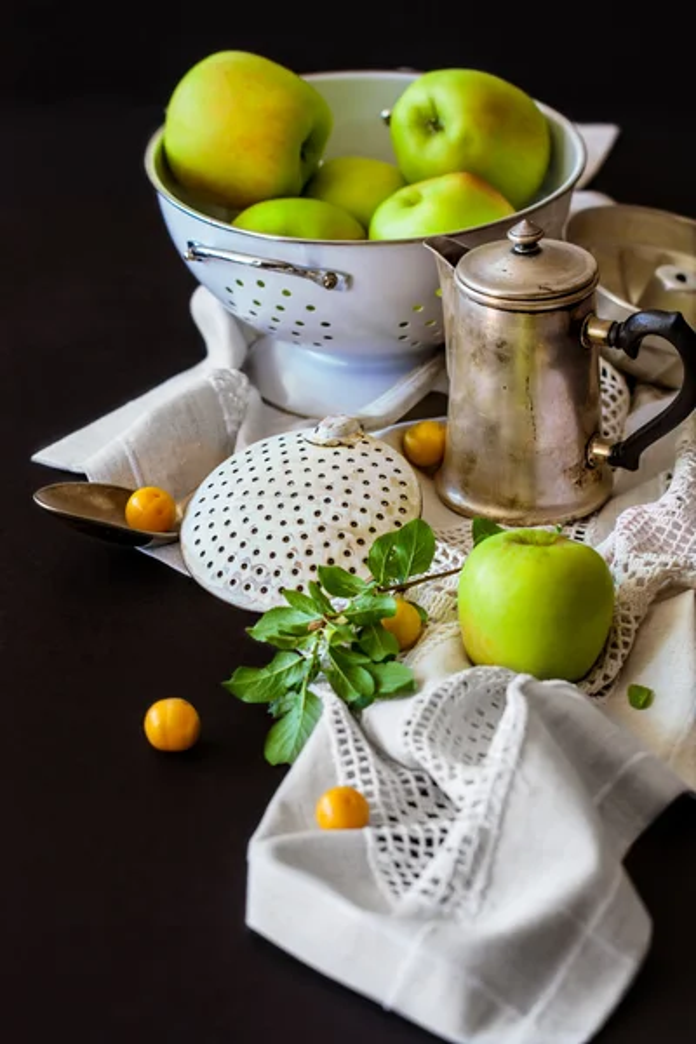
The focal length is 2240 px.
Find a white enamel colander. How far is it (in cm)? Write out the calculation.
Pixel: (340, 284)
Edge pixels: (239, 319), (580, 134)
Span in pixels = √((580 - 239)² + (319 - 134)²) = 388 px
True span ≈ 20.8 cm
Distance from the camera = focal length · true span / span in pixels = 2240 · 20.8 / 388 = 120.1 cm
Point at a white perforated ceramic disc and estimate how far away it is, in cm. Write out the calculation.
Pixel: (294, 514)
Edge pixels: (185, 559), (411, 467)
Span in pixels = √((411 - 185)² + (559 - 467)²) = 244 px
True span ≈ 12.0 cm
Distance from the camera = focal length · true span / span in pixels = 2240 · 12.0 / 244 = 110.2 cm
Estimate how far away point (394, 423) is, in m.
1.23
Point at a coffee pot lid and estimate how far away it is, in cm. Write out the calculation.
Pixel: (528, 272)
Edge pixels: (456, 272), (597, 272)
Span in pixels = 597 - 456 = 141 px
True span ≈ 6.9 cm
Distance from the camera = focal length · true span / span in pixels = 2240 · 6.9 / 141 = 109.6 cm
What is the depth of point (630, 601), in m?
1.05
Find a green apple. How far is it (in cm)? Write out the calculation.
Pixel: (244, 129)
Edge pixels: (164, 127), (329, 131)
Span in pixels = √((329 - 164)² + (131 - 127)²) = 165 px
True span ≈ 9.1 cm
Distance from the camera = focal length · true span / span in pixels = 2240 · 9.1 / 165 = 123.5 cm
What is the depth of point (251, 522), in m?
1.10
